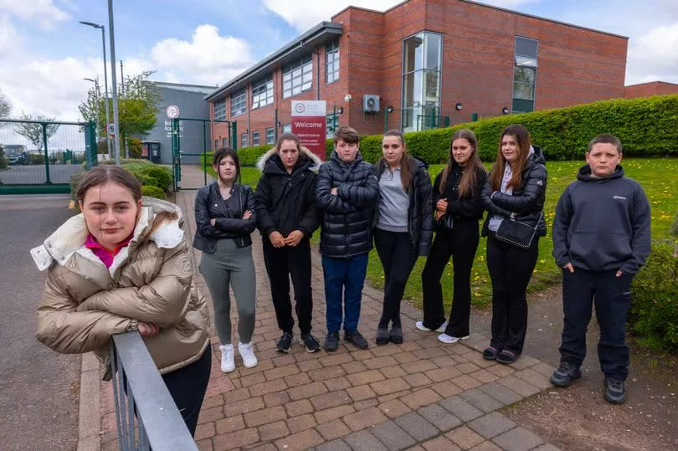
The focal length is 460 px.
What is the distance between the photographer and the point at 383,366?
3922 mm

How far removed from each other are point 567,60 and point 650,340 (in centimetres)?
2810

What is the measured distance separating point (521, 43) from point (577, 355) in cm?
2627

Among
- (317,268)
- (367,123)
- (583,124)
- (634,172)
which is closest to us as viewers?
(317,268)

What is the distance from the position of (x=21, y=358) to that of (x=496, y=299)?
4.39 metres

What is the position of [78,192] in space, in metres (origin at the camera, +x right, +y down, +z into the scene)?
(-0.97, -0.12, 1.70)

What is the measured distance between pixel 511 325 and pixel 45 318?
3.46 metres

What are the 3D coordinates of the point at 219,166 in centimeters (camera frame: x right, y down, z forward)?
(-99, -50, 380)

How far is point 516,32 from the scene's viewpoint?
2530 cm

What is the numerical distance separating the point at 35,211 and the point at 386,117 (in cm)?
1610

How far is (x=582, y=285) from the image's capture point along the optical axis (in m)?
3.43

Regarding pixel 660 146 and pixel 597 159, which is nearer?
pixel 597 159

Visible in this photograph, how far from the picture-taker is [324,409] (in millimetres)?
3244

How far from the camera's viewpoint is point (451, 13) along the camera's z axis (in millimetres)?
22578

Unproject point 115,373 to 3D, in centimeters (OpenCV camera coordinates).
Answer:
(-92, 61, 188)

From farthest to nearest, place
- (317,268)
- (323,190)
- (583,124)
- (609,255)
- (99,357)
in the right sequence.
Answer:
(583,124) > (317,268) > (323,190) > (609,255) > (99,357)

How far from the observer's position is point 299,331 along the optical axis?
471cm

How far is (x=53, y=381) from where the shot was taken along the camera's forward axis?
3877mm

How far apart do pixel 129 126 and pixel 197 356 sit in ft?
95.6

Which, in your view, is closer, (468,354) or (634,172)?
(468,354)

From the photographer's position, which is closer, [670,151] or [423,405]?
[423,405]

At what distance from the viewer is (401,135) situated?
420cm

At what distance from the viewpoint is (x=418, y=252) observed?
4.26 m
